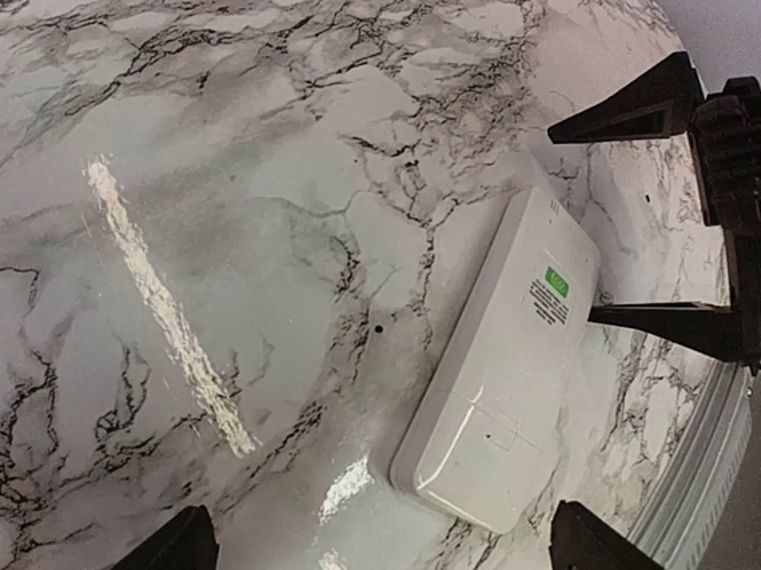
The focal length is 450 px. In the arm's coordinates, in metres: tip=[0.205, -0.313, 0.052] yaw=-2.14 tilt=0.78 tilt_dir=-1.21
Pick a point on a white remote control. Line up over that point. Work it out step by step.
White remote control: at (469, 458)
Spot straight below the gripper: (309, 494)
Gap right in the image ≈ 0.049 m
Gap up in the image ≈ 0.009 m
Image right, in the arm's axes = (cos(yaw), sin(yaw)) = (cos(-2.14), sin(-2.14)) = (-0.539, -0.842)
Image up, in the arm's axes = (-sin(yaw), cos(yaw)) = (0.842, -0.539)
Move = gap right × image right + gap up × image up = 0.049 × (-0.539, -0.842) + 0.009 × (0.842, -0.539) = (-0.019, -0.046) m
Target = tip + move = (0.205, -0.313) + (-0.019, -0.046) = (0.186, -0.359) m
Distance to move = √((-0.019)² + (-0.046)²) = 0.050 m
Lined up before moving (within 0.02 m)? 0.050 ≥ 0.02, so no
